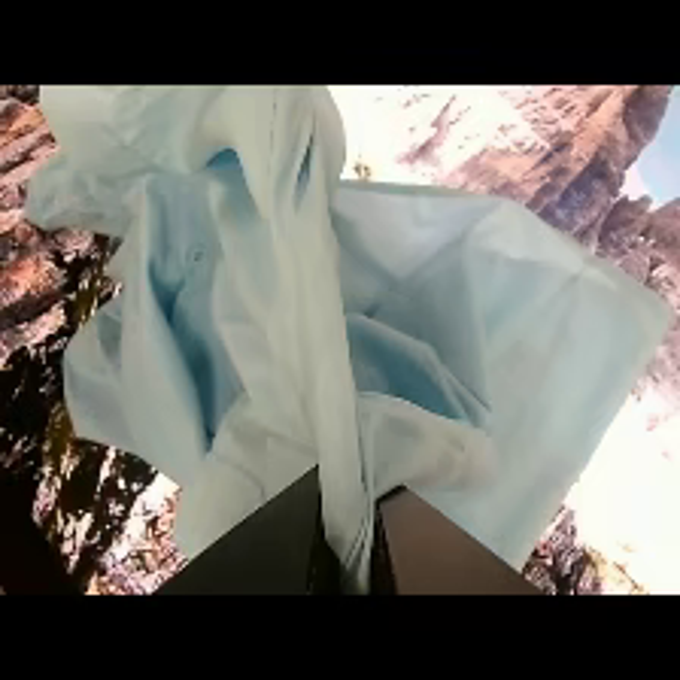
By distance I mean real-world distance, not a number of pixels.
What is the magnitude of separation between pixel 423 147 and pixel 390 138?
0.088 feet

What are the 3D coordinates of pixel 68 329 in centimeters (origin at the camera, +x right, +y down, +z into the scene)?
(-16.2, -3.4, 49.4)

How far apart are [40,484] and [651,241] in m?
0.479

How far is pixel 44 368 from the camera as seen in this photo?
0.488 meters

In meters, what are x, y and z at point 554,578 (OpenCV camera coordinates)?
(0.175, 0.137, 0.476)

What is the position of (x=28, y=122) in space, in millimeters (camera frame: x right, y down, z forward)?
(-199, -189, 519)

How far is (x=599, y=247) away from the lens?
1.729ft

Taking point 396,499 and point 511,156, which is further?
point 511,156

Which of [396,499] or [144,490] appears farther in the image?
[144,490]

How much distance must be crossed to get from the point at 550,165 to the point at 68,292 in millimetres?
377

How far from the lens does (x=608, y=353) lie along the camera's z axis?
0.432 metres

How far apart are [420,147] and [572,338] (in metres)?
0.202

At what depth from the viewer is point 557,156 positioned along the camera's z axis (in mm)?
541

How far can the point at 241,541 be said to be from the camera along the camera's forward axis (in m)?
0.124

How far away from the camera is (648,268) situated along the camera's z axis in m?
0.525

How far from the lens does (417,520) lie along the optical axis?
0.448 ft

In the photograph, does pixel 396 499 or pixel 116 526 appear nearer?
pixel 396 499

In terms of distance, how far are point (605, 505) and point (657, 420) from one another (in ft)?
0.241

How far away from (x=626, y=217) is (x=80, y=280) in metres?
0.412

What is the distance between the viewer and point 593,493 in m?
0.489

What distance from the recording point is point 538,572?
47.6 centimetres
